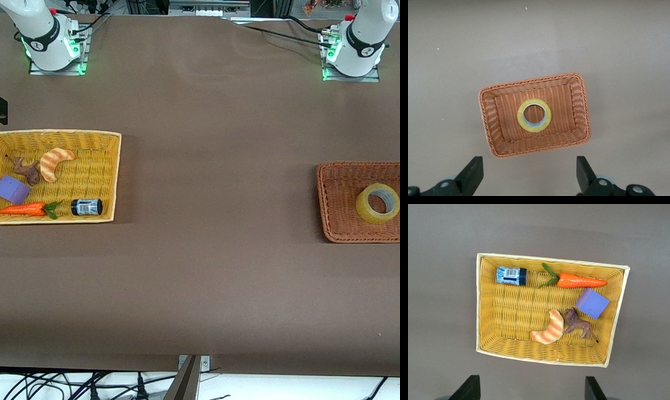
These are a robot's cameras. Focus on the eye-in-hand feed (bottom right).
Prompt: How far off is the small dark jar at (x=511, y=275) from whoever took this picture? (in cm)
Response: roughly 46.8 cm

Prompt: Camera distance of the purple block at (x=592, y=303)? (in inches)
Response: roughly 18.6 in

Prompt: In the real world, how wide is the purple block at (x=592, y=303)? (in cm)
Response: roughly 7.6 cm

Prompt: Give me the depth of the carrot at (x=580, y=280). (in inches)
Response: roughly 19.2 in

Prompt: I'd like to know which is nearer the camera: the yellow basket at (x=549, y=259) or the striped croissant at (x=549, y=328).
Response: the yellow basket

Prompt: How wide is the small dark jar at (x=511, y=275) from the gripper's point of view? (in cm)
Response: roughly 4.2 cm

